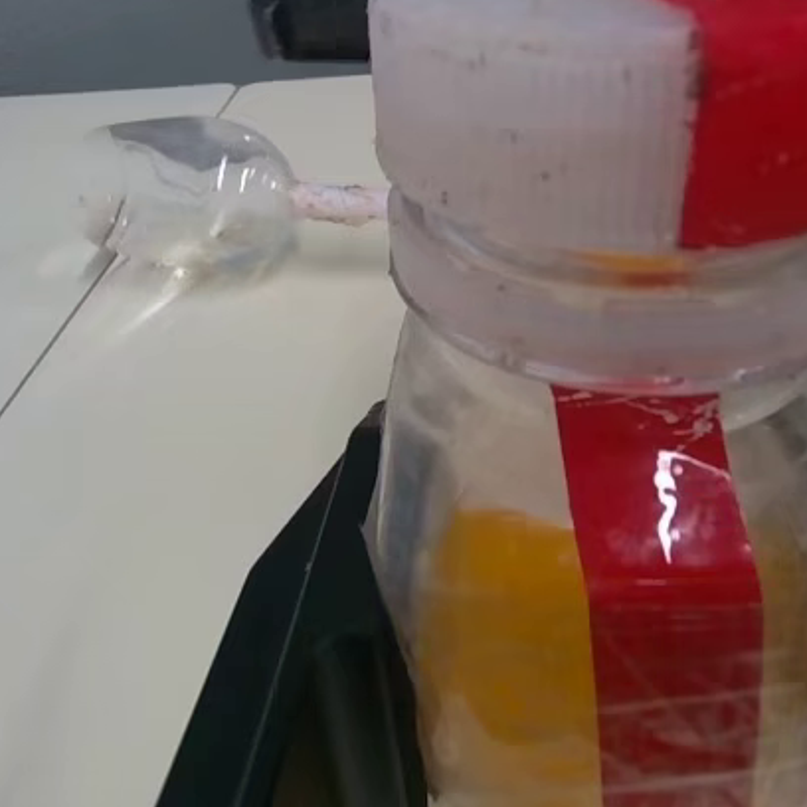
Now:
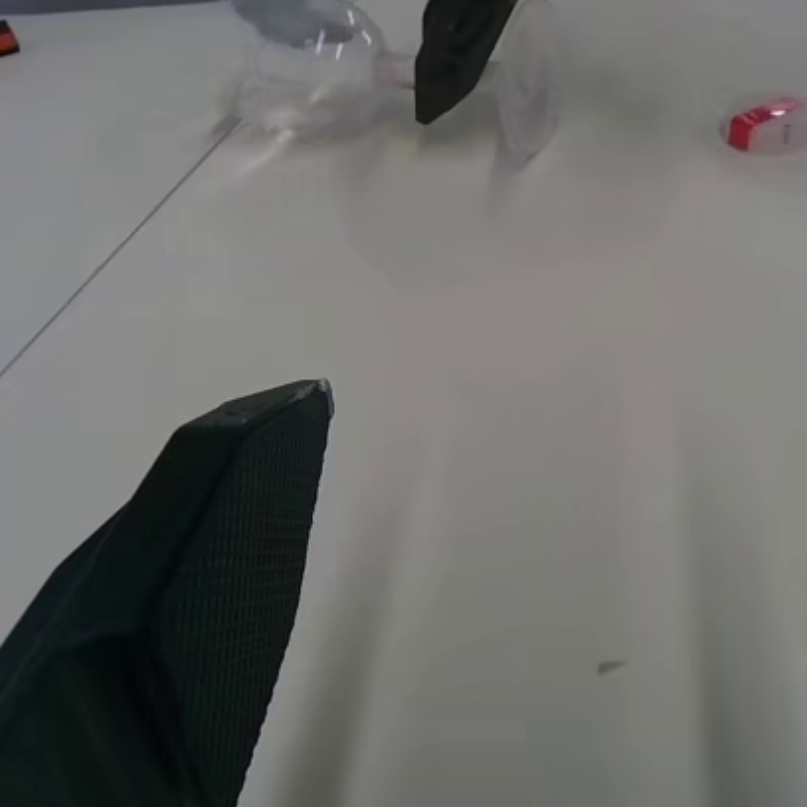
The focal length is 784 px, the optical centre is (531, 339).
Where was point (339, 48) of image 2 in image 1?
[243, 177]
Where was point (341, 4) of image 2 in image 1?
[236, 130]
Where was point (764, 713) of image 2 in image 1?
out of view
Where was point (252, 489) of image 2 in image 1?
on the gripper
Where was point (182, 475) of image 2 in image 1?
on the gripper
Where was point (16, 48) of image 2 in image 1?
out of view
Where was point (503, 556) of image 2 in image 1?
hidden
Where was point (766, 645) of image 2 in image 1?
out of view
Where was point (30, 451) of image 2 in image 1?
out of view
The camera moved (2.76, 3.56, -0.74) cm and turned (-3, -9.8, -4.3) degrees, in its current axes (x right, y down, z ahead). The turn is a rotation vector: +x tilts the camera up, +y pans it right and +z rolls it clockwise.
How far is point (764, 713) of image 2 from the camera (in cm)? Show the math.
Same point in image 1: out of view, so can't triangulate
Estimated depth ≈ 16.3 cm
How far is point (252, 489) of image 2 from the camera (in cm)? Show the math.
Same point in image 1: it moves with the camera, so can't triangulate
Estimated depth ≈ 7.5 cm
